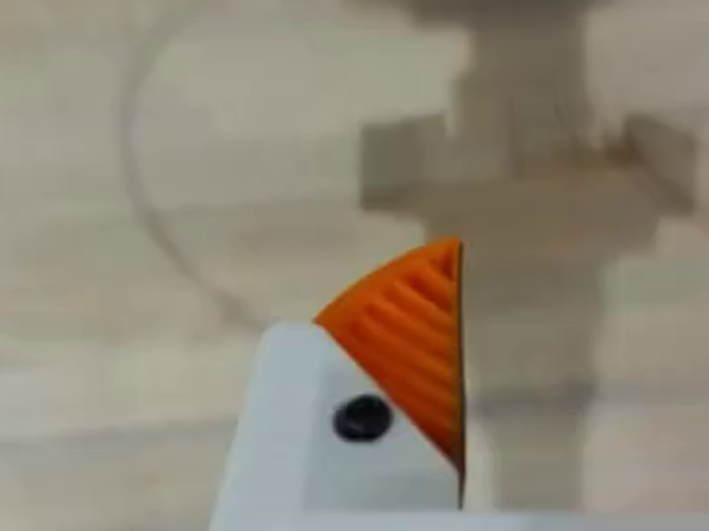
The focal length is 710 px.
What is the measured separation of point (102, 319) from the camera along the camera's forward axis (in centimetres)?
43.2

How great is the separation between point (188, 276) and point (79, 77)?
4.74 inches

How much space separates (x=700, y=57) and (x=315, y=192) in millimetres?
224

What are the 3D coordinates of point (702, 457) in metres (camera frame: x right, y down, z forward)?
(0.212, 0.118, 0.411)

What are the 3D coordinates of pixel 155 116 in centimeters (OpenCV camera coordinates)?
(-10.7, -8.1, 40.6)

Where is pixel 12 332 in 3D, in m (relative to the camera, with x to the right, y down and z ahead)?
(-0.194, 0.039, 0.439)

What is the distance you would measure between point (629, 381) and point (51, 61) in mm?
369

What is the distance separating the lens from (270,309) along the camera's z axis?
1.380 feet

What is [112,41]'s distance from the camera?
40.0 cm

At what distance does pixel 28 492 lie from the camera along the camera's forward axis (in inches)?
18.00

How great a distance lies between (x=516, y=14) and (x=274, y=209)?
0.558ft

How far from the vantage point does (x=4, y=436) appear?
45.2cm

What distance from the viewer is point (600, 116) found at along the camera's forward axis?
379 mm

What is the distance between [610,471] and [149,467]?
0.915 feet

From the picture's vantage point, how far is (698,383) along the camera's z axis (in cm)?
40.2

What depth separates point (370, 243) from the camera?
0.406 metres

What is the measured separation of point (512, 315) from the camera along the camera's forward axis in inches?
15.98

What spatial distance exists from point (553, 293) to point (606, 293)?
0.031 m
